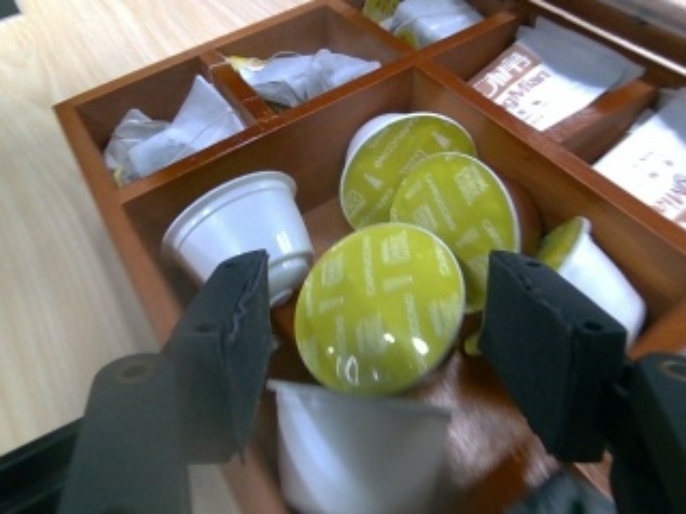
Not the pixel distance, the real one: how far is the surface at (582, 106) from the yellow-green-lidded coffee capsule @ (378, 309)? Close to 11.7 centimetres.
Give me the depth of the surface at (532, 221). It's 15.4 centimetres away.
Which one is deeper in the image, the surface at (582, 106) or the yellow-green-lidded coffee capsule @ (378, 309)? The surface at (582, 106) lies farther out.
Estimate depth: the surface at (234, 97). Depth: 17.7 centimetres.
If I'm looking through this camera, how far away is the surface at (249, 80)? It's about 18.3 centimetres away.
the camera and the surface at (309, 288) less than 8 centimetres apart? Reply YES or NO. NO.
